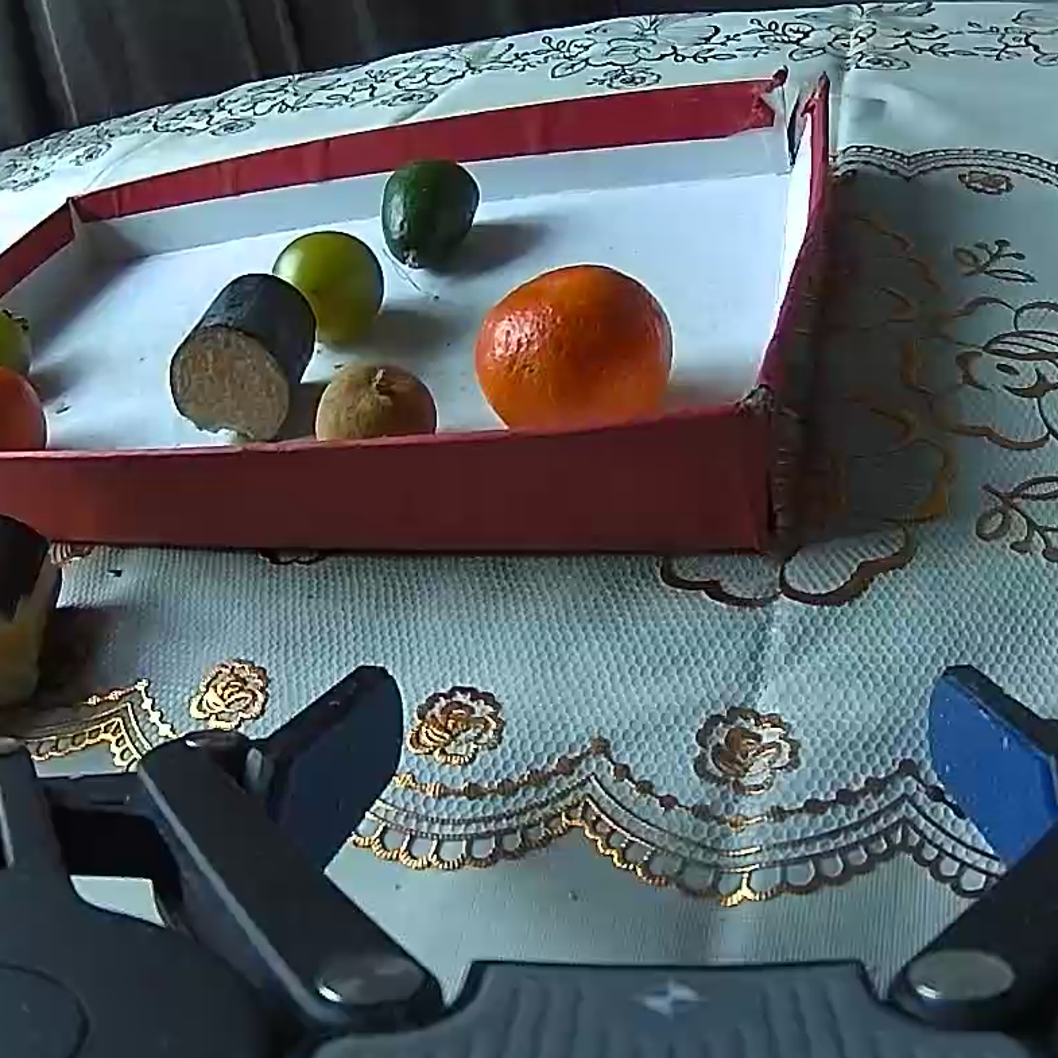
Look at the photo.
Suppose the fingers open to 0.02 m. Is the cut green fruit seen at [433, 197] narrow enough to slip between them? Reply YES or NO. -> NO
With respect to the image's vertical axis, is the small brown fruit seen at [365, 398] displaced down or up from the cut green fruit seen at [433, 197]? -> down
